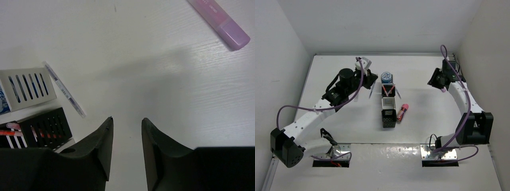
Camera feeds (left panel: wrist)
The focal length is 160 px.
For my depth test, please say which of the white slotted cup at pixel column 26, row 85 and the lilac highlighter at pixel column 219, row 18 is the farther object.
The white slotted cup

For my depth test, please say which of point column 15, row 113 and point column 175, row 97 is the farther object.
Point column 15, row 113

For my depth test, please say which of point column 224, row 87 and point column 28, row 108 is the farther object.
Point column 28, row 108

